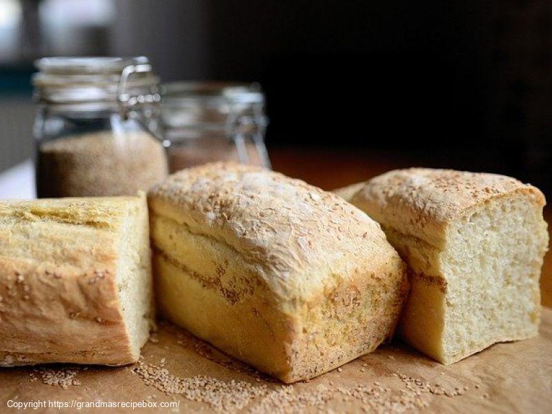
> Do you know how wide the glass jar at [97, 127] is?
10.6cm
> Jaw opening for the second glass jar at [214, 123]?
10.0cm
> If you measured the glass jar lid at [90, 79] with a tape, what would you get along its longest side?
10.7cm
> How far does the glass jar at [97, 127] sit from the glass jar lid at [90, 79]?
4.2cm
